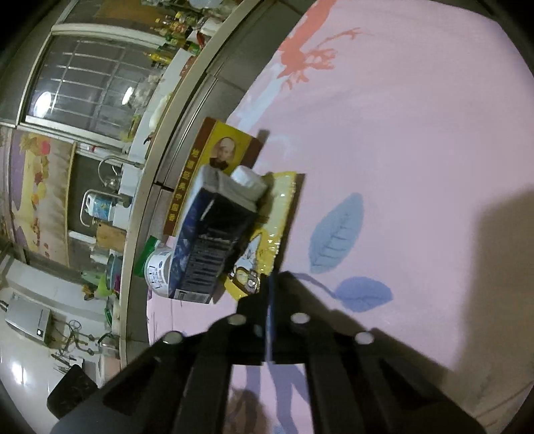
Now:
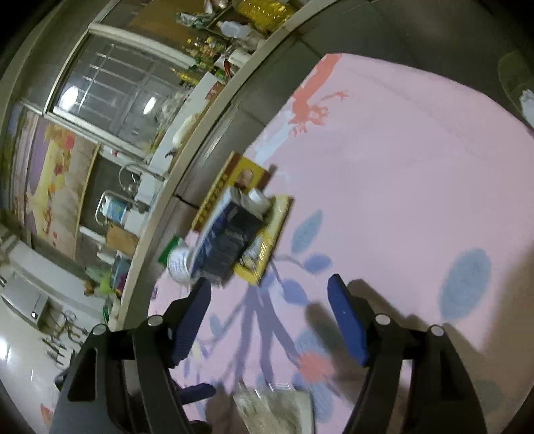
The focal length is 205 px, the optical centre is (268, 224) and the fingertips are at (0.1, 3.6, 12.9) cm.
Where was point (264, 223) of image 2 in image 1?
[260, 214]
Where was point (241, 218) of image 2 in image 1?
[222, 215]
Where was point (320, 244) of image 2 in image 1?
[363, 259]
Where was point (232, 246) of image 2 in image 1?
[215, 255]
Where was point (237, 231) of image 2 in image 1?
[219, 233]
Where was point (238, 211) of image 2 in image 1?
[216, 205]
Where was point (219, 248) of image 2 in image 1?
[197, 259]
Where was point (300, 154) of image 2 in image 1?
[302, 109]
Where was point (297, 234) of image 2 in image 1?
[317, 237]
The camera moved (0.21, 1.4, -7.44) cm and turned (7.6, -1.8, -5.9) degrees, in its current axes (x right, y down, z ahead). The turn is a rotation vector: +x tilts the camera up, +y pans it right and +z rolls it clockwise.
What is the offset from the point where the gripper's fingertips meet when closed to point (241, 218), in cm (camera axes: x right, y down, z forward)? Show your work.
In image 1: (222, 215)
Lens distortion: small
Corrected for the turn = (222, 215) rotated by (-7.6, 1.8, 5.9) degrees = (228, 238)
Shift in y = 238 - 218 = 20 px
Pixels from centre = 238 - 224 = 14 px
Depth = (focal length * move down - pixels from centre * move ahead) / shift = (205 * 1.4 - 14 * (-7.44)) / 20 = (287 - (-104.16)) / 20 = 391.16 / 20 = 19.6 cm
Right of the camera = (x - centre x) * depth / focal length = (241 - 268) * 19.6 / 205 = -2.6 cm
Down from the camera = (y - centre y) * depth / focal length = (218 - 224) * 19.6 / 205 = -0.6 cm
Offset = (right, down, depth) - fingertips = (-2.6, -0.6, 19.6) - (0.1, 3.6, 12.9) = (-2.7, -4.2, 6.7) cm
Is that point where the fingertips would close? no
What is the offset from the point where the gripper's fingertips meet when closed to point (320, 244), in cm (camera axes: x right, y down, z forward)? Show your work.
In image 1: (363, 259)
Lens distortion: small
Corrected for the turn = (363, 259) rotated by (-7.6, 1.8, 5.9) degrees = (369, 299)
Shift in y = 299 - 244 = 55 px
Pixels from centre = 299 - 224 = 75 px
Depth = (focal length * move down - pixels from centre * move ahead) / shift = (205 * 1.4 - 75 * (-7.44)) / 55 = (287 - (-558)) / 55 = 845 / 55 = 15.4 cm
Right of the camera = (x - centre x) * depth / focal length = (320 - 268) * 15.4 / 205 = 3.9 cm
Down from the camera = (y - centre y) * depth / focal length = (244 - 224) * 15.4 / 205 = 1.5 cm
Offset = (right, down, depth) - fingertips = (3.9, 1.5, 15.4) - (0.1, 3.6, 12.9) = (3.8, -2.1, 2.5) cm
Is that point where the fingertips would close? no
